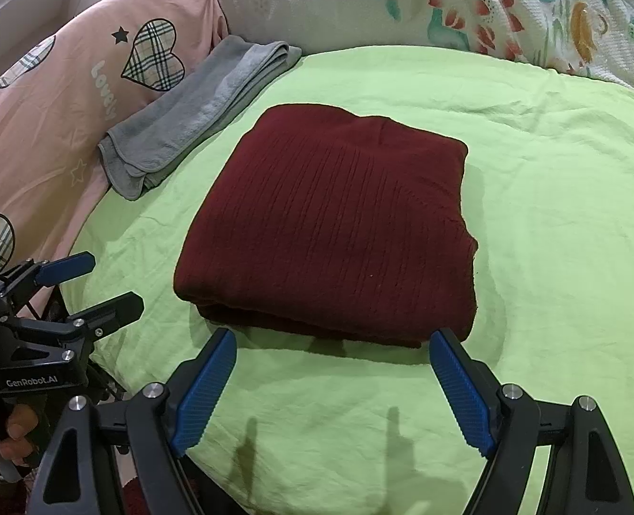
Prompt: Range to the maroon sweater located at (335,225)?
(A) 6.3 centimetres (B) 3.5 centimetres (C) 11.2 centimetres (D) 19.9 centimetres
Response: D

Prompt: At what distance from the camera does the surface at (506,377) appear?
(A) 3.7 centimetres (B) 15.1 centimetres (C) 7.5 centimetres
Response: B

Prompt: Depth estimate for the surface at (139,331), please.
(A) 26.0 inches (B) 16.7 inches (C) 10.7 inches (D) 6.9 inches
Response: C

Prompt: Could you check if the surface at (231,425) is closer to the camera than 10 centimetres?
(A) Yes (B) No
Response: B

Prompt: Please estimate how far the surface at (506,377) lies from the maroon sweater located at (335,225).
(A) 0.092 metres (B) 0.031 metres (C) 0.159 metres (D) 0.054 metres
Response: C

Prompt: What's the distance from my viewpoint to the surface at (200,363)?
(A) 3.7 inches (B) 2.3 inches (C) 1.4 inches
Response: A

